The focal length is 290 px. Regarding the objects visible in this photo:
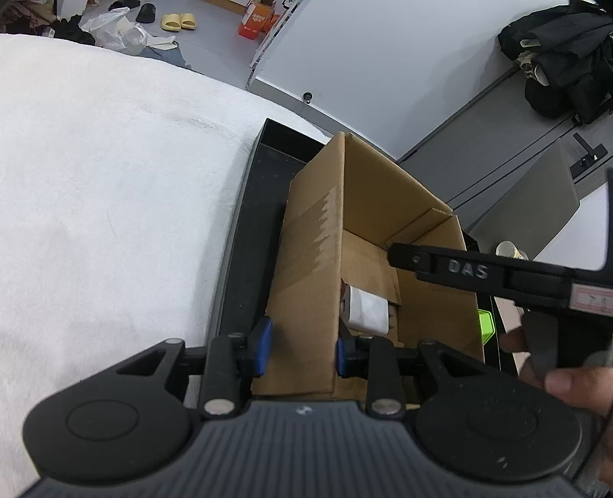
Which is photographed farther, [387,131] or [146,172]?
[387,131]

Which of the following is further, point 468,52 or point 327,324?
point 468,52

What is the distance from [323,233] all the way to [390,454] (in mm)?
138

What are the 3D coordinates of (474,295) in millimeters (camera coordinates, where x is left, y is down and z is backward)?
(-146, 33, -214)

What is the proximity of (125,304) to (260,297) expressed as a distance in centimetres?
10.4

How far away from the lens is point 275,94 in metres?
1.191

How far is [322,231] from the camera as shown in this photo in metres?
0.172

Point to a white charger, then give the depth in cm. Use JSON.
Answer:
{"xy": [365, 310], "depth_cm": 24.5}

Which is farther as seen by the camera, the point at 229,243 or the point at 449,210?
the point at 449,210

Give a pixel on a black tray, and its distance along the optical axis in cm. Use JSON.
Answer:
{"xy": [245, 245], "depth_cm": 23.6}

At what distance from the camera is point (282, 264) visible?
0.682 feet

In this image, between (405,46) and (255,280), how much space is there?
4.256 feet

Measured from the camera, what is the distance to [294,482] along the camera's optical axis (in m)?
0.038

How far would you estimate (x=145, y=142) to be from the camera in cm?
22.0

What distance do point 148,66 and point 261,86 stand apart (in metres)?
1.057

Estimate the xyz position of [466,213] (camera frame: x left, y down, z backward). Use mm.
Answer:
(-694, -184, -1082)

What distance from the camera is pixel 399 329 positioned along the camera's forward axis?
0.915 feet

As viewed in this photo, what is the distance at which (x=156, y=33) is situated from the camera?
98.3 centimetres

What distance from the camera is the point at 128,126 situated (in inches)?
8.47

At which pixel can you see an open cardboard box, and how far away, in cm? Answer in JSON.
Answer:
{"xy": [314, 238], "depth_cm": 17.8}
